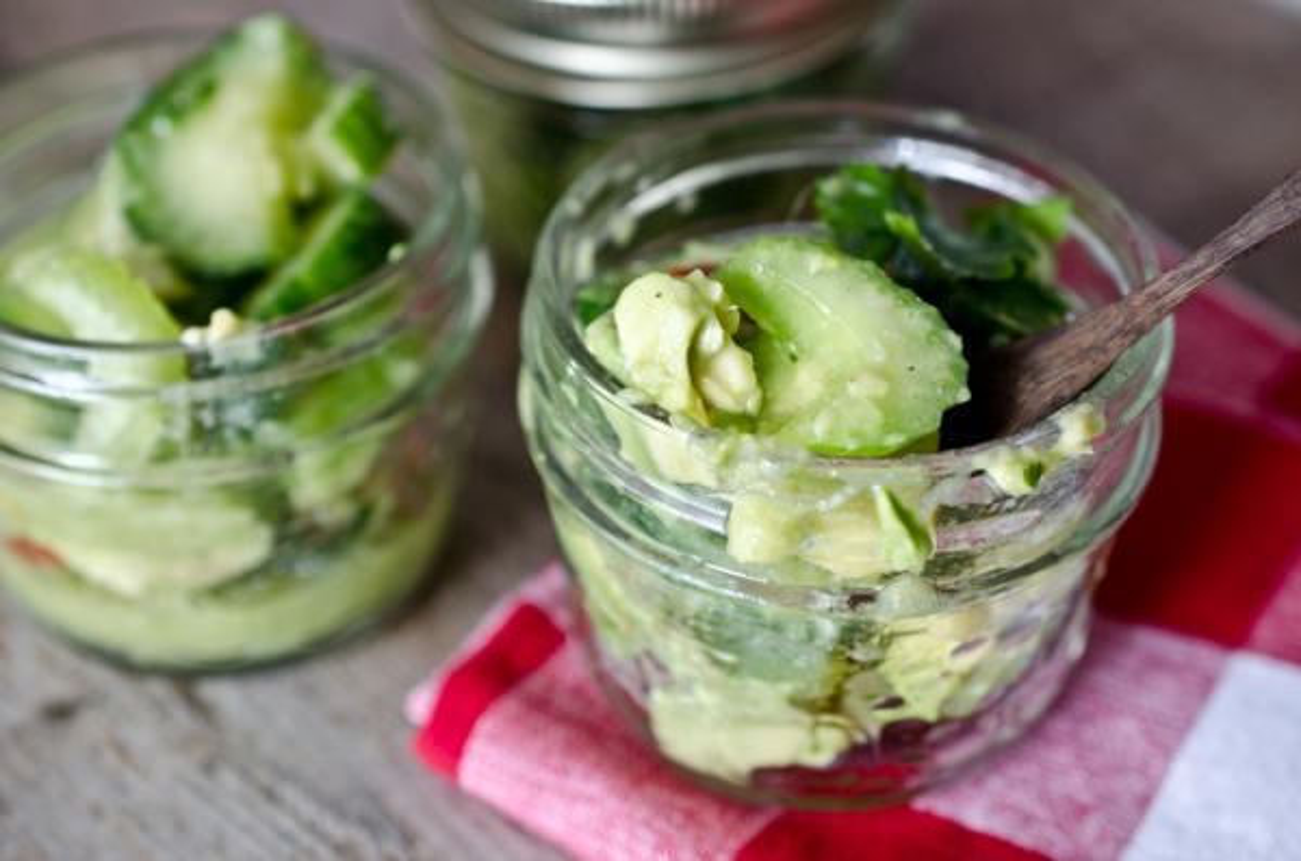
Check the length of the jar rim @ (890, 118). I need it in inches.
=> 3 in
Give me the range from the camera to the green leafy herb.
Options: 12 in | 18 in | 28 in
=> 12 in
If I'm looking through this camera, how far away is the jar rim @ (890, 118)?
Options: 20 in | 30 in | 13 in | 8 in
=> 13 in
